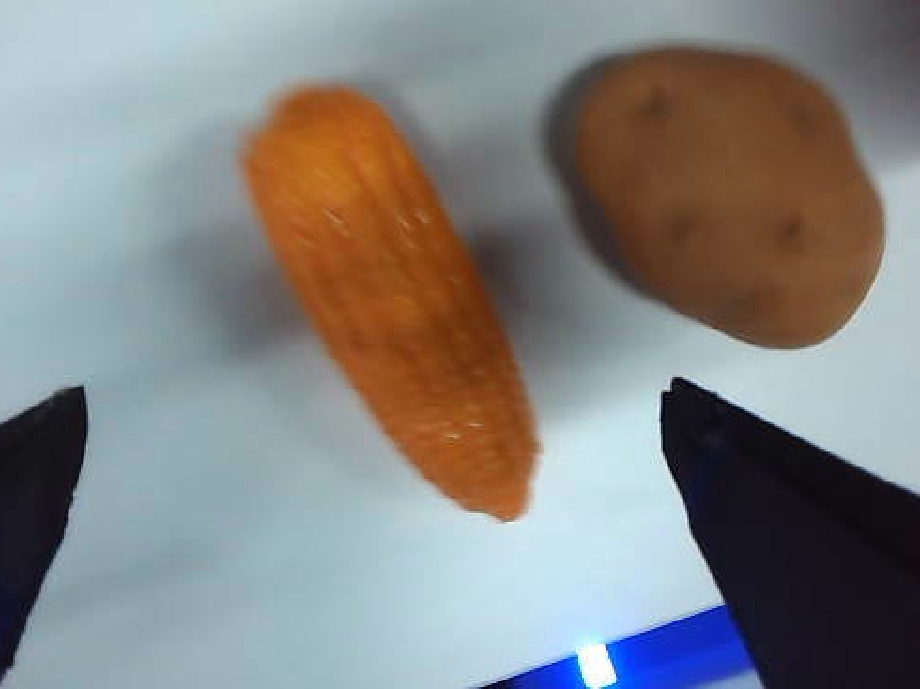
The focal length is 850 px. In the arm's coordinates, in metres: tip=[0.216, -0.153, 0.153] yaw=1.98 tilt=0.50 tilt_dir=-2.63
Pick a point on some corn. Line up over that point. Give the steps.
Corn: pixel (393, 301)
Spot straight below the gripper: (398, 392)
Offset right in the image ≈ 0.000 m
Offset up in the image ≈ 0.023 m
Image right, in the arm's axes = (cos(yaw), sin(yaw)) = (cos(1.98), sin(1.98)) = (-0.398, 0.917)
Image up, in the arm's axes = (-sin(yaw), cos(yaw)) = (-0.917, -0.398)
Move = offset right × image right + offset up × image up = 0.000 × (-0.398, 0.917) + 0.023 × (-0.917, -0.398) = (-0.021, -0.009) m
Goal = tip + move = (0.216, -0.153) + (-0.021, -0.009) = (0.195, -0.162) m
Length of the move = √((-0.021)² + (-0.009)²) = 0.023 m
Lined up already (within 0.02 m)? 0.023 ≥ 0.02, so no
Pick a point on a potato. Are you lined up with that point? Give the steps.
Potato: pixel (725, 192)
Spot straight below the gripper: (398, 392)
Offset right in the image ≈ 0.081 m
Offset up in the image ≈ 0.048 m
Image right, in the arm's axes = (cos(yaw), sin(yaw)) = (cos(1.98), sin(1.98)) = (-0.398, 0.917)
Image up, in the arm's axes = (-sin(yaw), cos(yaw)) = (-0.917, -0.398)
Move = offset right × image right + offset up × image up = 0.081 × (-0.398, 0.917) + 0.048 × (-0.917, -0.398) = (-0.076, 0.055) m
Goal = tip + move = (0.216, -0.153) + (-0.076, 0.055) = (0.140, -0.098) m
Length of the move = √((-0.076)² + 0.055²) = 0.094 m
Lined up (within 0.02 m)? 0.094 ≥ 0.02, so no
